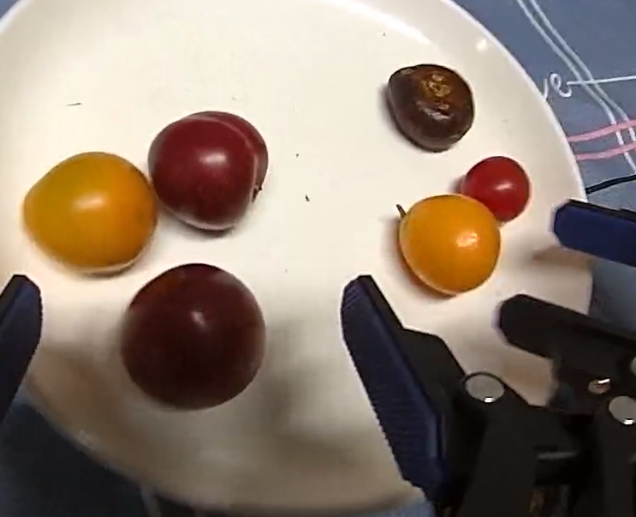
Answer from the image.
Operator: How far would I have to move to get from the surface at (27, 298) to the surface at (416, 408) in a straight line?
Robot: ~8 centimetres
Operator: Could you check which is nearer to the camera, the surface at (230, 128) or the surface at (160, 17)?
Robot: The surface at (230, 128)
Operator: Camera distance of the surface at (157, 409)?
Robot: ~15 centimetres
